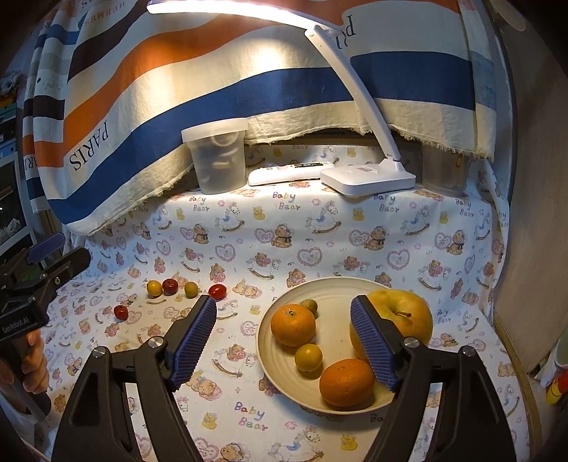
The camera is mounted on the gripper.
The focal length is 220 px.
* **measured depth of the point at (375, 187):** 24.9 cm
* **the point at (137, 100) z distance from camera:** 21.6 cm
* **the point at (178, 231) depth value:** 33.4 cm
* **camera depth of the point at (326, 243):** 29.9 cm
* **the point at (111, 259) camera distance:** 39.3 cm
